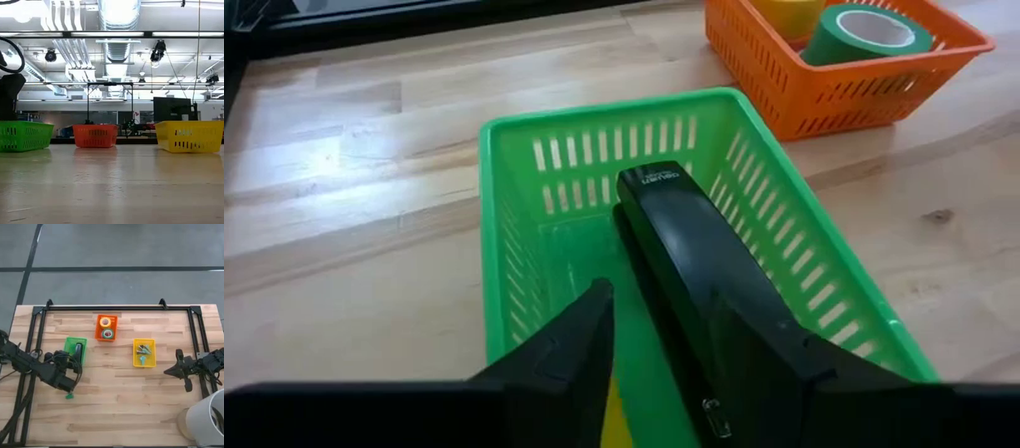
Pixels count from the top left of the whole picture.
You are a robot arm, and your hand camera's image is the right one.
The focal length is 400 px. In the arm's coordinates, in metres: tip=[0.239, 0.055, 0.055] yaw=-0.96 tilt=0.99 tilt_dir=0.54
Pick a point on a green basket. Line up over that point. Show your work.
Green basket: pixel (492, 249)
Going straight down, the gripper lands at: (633, 373)
Offset right in the image ≈ -0.052 m
Offset up in the image ≈ 0.024 m
Image right, in the arm's axes = (cos(yaw), sin(yaw)) = (cos(-0.96), sin(-0.96)) = (0.574, -0.819)
Image up, in the arm's axes = (-sin(yaw), cos(yaw)) = (0.819, 0.574)
Move = offset right × image right + offset up × image up = -0.052 × (0.574, -0.819) + 0.024 × (0.819, 0.574) = (-0.010, 0.056) m
Target = tip + move = (0.239, 0.055) + (-0.010, 0.056) = (0.229, 0.111) m
Distance to move = √((-0.010)² + 0.056²) = 0.057 m
Lined up to begin with (within 0.02 m)? 0.057 ≥ 0.02, so no
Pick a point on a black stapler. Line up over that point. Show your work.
Black stapler: pixel (691, 254)
Going straight down, the gripper lands at: (633, 373)
Offset right in the image ≈ 0.016 m
Offset up in the image ≈ 0.028 m
Image right, in the arm's axes = (cos(yaw), sin(yaw)) = (cos(-0.96), sin(-0.96)) = (0.574, -0.819)
Image up, in the arm's axes = (-sin(yaw), cos(yaw)) = (0.819, 0.574)
Move = offset right × image right + offset up × image up = 0.016 × (0.574, -0.819) + 0.028 × (0.819, 0.574) = (0.032, 0.003) m
Target = tip + move = (0.239, 0.055) + (0.032, 0.003) = (0.271, 0.058) m
Distance to move = √(0.032² + 0.003²) = 0.032 m
Lined up to begin with (within 0.02 m)? 0.032 ≥ 0.02, so no
